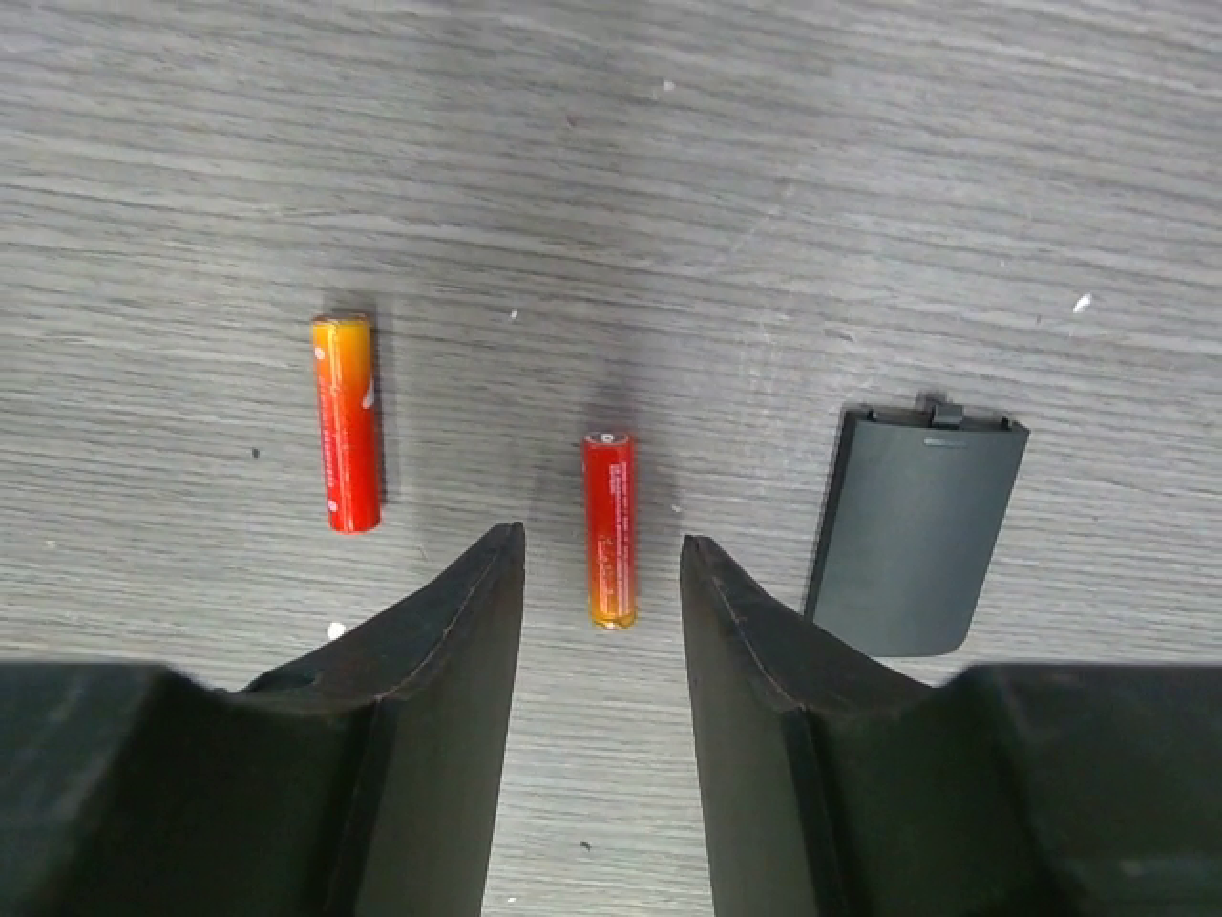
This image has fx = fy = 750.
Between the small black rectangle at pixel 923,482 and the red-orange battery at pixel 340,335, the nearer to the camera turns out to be the red-orange battery.
